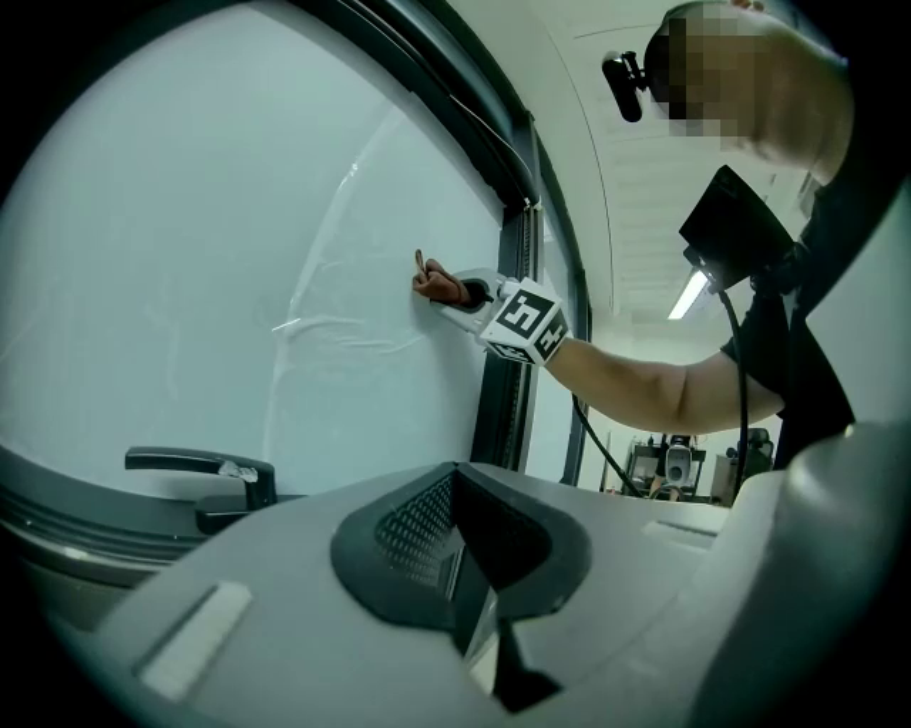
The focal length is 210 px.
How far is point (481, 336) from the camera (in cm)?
25.8
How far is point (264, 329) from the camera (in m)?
0.169
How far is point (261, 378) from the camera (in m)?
0.169
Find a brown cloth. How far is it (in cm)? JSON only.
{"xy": [432, 282], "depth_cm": 29.3}
